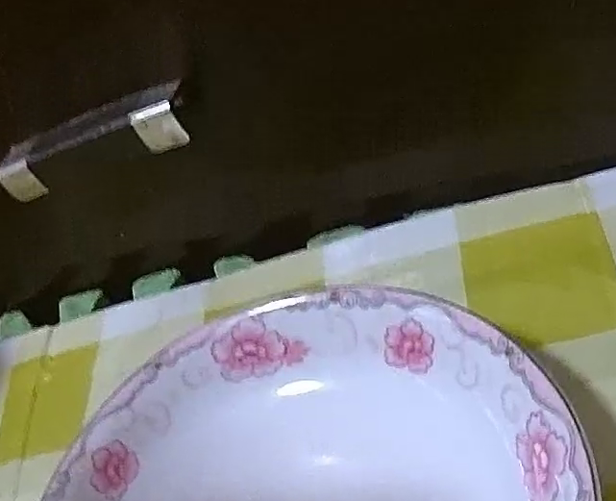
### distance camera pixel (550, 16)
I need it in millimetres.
239

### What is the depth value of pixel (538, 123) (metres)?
0.267

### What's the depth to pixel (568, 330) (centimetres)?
23.0

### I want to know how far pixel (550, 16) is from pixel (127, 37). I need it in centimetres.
15.5

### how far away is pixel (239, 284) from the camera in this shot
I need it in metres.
0.312

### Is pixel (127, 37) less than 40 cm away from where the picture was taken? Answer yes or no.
Yes

